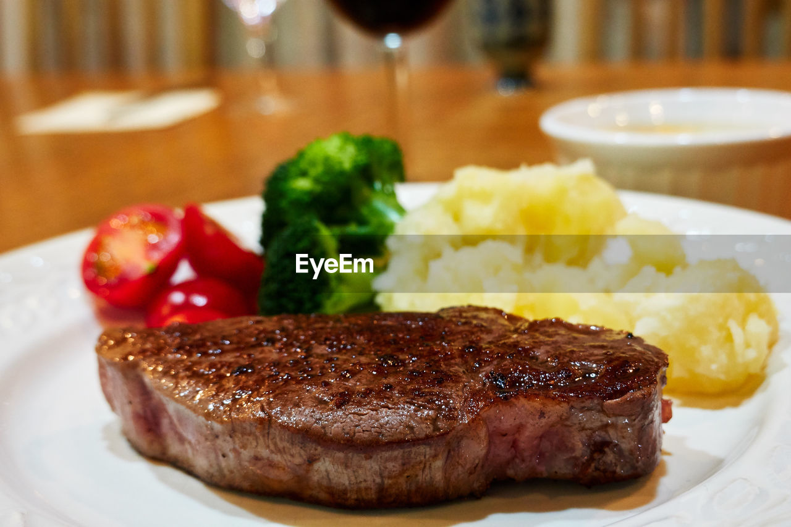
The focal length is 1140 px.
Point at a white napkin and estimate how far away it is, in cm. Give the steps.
Pixel: (118, 112)
Endpoints: (16, 123), (218, 101)
Apparent size = √((218 - 16)² + (123 - 101)²) = 203 px
Physical size ≈ 11.6 cm
Distance = focal length · physical size / apparent size = 1140 · 11.6 / 203 = 65.1 cm
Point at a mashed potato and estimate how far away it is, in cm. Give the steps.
Pixel: (579, 269)
Endpoints: (409, 215), (776, 332)
Apparent size = √((776 - 409)² + (332 - 215)²) = 385 px
Physical size ≈ 10.4 cm
Distance = focal length · physical size / apparent size = 1140 · 10.4 / 385 = 30.8 cm
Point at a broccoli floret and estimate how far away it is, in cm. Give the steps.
Pixel: (328, 222)
Endpoints: (288, 312), (366, 136)
Apparent size = √((366 - 288)² + (312 - 136)²) = 193 px
Physical size ≈ 5.7 cm
Distance = focal length · physical size / apparent size = 1140 · 5.7 / 193 = 33.7 cm
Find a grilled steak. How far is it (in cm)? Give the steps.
Pixel: (389, 402)
Endpoints: (104, 394), (662, 410)
Apparent size = √((662 - 104)² + (410 - 394)²) = 558 px
Physical size ≈ 12.7 cm
Distance = focal length · physical size / apparent size = 1140 · 12.7 / 558 = 25.9 cm
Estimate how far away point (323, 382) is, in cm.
26.3
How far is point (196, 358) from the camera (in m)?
0.28
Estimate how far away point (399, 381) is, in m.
0.26
